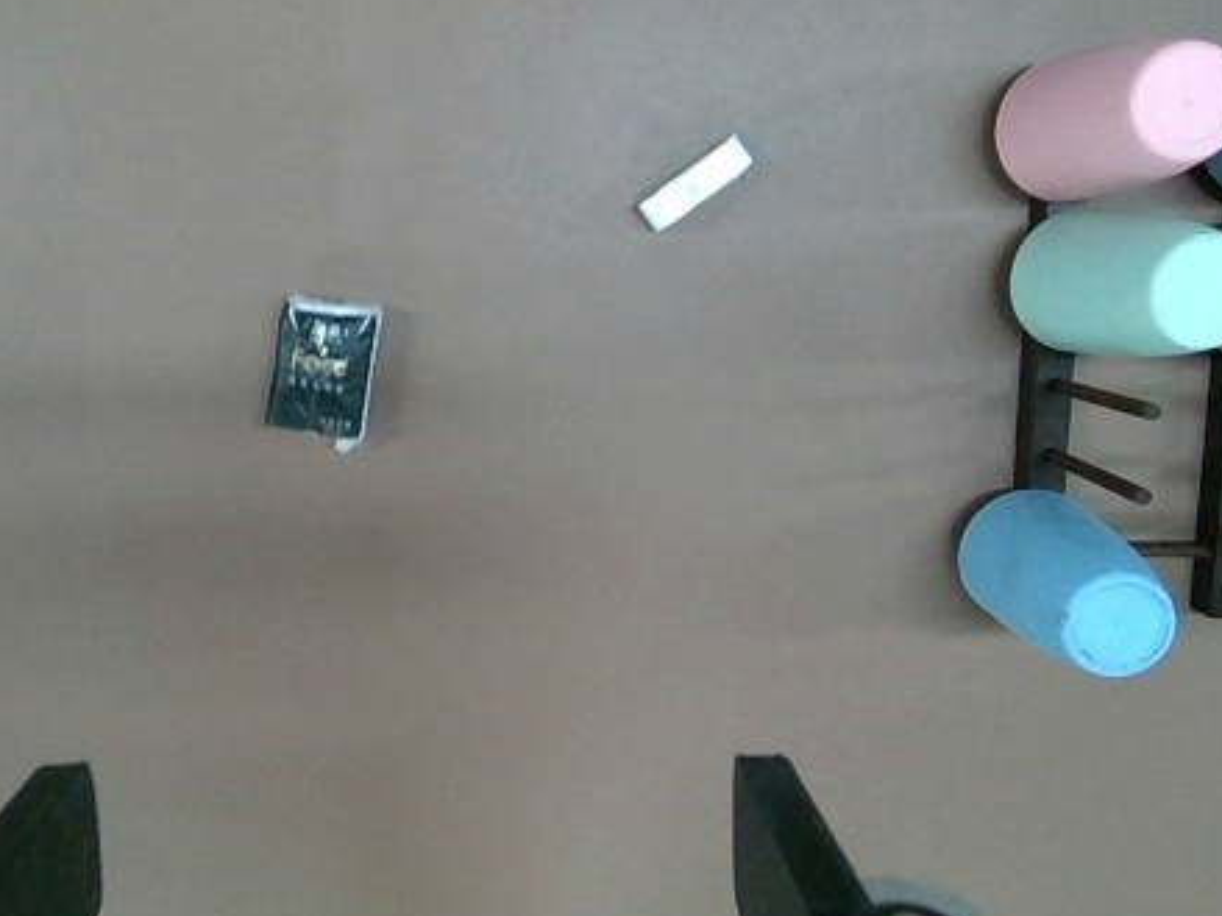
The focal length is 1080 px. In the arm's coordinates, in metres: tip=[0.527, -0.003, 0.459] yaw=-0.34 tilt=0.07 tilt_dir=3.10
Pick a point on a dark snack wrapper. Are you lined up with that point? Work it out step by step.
Dark snack wrapper: at (327, 371)
Where the gripper would land: (517, 374)
Gap right in the picture ≈ -0.104 m
Gap up in the picture ≈ 0.007 m
Picture right, in the arm's axes = (cos(yaw), sin(yaw)) = (cos(-0.34), sin(-0.34)) = (0.943, -0.333)
Picture up, in the arm's axes = (-sin(yaw), cos(yaw)) = (0.333, 0.943)
Move = gap right · picture right + gap up · picture up = -0.104 · (0.943, -0.333) + 0.007 · (0.333, 0.943) = (-0.096, 0.041) m
Target = tip + move = (0.527, -0.003) + (-0.096, 0.041) = (0.431, 0.038) m
Distance to move = √((-0.096)² + 0.041²) = 0.104 m
Lined up (within 0.02 m)? 0.104 ≥ 0.02, so no
